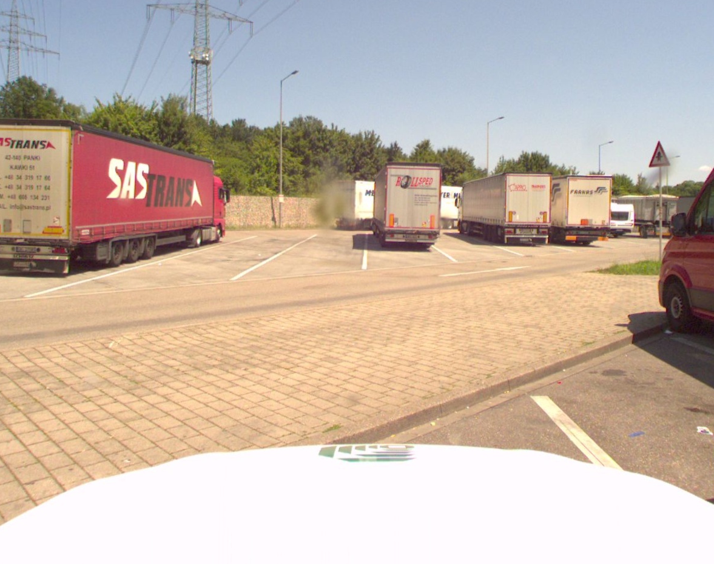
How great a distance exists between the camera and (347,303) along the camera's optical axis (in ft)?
31.7

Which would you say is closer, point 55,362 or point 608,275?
point 55,362

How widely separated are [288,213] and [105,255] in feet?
107

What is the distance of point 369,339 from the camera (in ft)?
23.3

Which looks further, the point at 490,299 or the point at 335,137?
the point at 335,137

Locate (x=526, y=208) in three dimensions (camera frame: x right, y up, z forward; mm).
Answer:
(9167, 3988, 31673)

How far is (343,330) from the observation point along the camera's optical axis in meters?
7.55

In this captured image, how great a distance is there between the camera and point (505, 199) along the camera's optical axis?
103 ft

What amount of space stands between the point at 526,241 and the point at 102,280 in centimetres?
2322

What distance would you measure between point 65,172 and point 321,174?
42968mm

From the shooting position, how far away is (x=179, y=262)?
1976 cm

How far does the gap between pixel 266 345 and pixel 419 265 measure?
1425cm

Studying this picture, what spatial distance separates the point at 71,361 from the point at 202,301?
17.2 feet

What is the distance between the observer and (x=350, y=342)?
690cm

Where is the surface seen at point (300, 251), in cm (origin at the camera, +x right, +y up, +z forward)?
(-242, 130, 2513)

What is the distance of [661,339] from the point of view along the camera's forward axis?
298 inches

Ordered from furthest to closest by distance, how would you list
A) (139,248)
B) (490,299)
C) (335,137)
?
(335,137) → (139,248) → (490,299)

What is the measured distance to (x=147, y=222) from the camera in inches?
794

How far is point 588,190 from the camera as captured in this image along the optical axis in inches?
1274

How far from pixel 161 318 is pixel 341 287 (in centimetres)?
518

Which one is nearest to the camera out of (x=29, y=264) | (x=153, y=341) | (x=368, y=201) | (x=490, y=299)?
(x=153, y=341)

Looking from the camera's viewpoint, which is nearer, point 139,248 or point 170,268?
point 170,268

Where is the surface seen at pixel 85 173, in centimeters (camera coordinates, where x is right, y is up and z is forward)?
(-726, 288, 1554)
